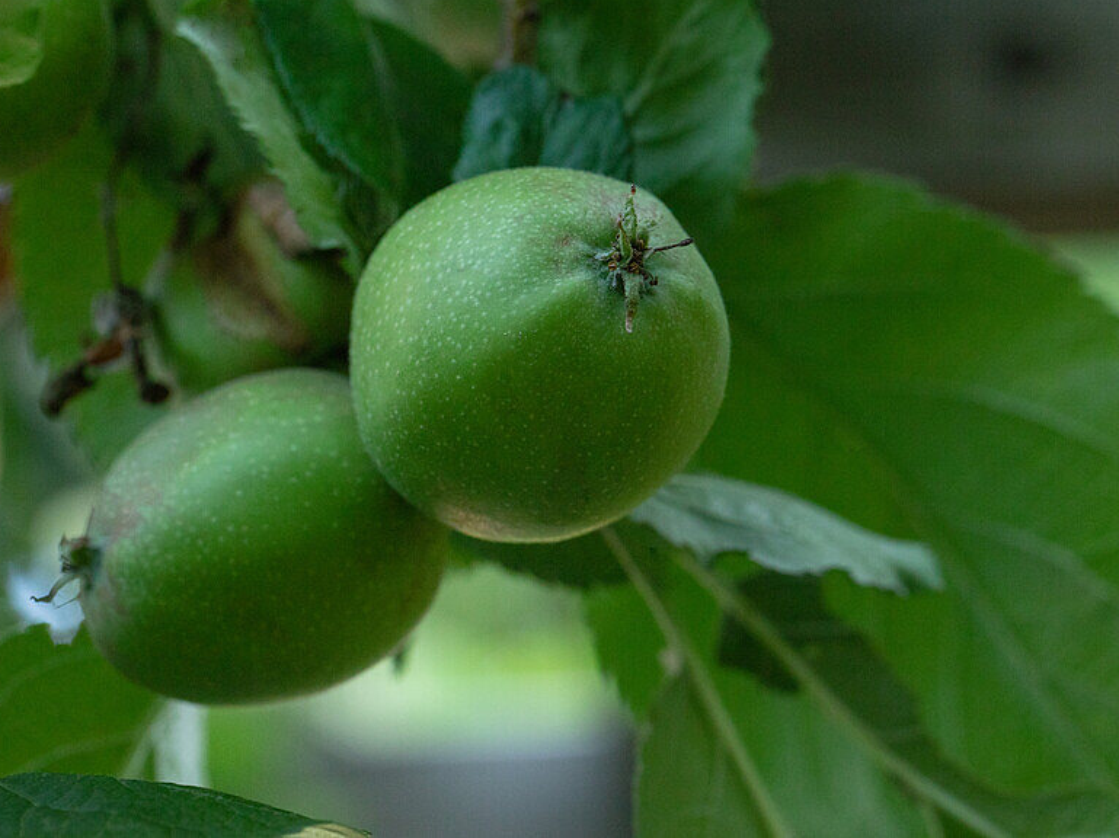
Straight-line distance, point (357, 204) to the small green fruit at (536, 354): 5 cm.
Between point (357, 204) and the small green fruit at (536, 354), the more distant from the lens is point (357, 204).
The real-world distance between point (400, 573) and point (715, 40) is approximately 8 cm.
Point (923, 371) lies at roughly 37 cm from the camera.
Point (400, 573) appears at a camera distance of 28 cm.
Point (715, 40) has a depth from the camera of 30 cm.
